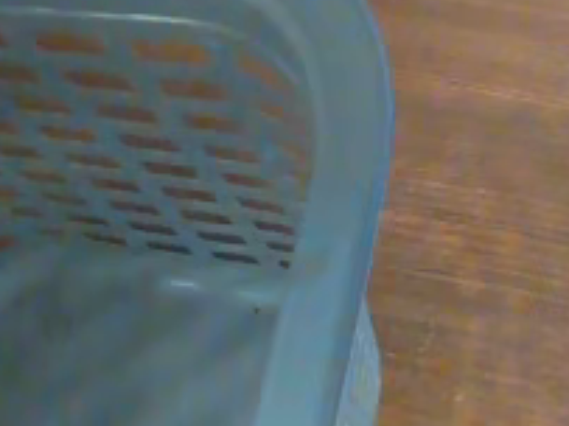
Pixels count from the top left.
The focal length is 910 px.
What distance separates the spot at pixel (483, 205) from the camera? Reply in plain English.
Maybe 48.8 cm.
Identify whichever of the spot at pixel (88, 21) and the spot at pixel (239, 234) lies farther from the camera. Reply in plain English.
The farther one is the spot at pixel (239, 234).
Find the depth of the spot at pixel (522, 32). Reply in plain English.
The camera is 51.7 cm from the spot at pixel (522, 32).
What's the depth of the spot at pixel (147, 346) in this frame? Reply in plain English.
Roughly 51.5 cm from the viewpoint.
